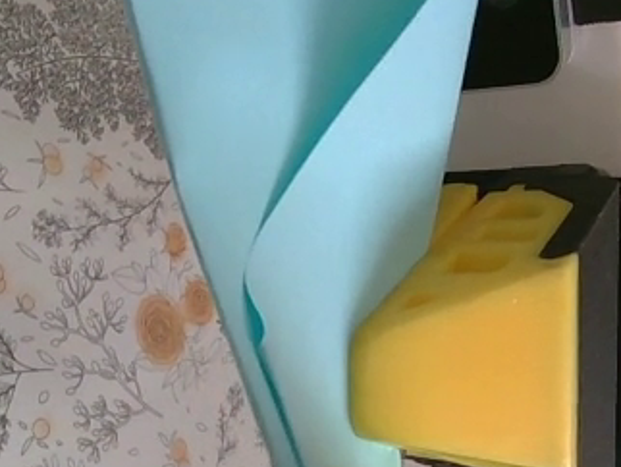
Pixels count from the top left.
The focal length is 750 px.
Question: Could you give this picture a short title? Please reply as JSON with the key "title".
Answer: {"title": "A Folded Blue Sheet Beside a Yellow Gripper"}

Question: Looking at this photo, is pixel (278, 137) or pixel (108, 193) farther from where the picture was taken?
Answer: Pixel (108, 193)

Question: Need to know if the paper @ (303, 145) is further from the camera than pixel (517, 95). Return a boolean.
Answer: False

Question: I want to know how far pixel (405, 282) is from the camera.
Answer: 11.3 cm

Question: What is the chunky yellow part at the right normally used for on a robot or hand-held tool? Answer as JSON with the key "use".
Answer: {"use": "gripping and holding objects"}

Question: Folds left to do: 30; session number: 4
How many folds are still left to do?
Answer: 30 folds

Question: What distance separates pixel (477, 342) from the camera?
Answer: 10.2 cm

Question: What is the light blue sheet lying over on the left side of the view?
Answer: The light blue sheet is lying over a pale surface with a floral pattern.

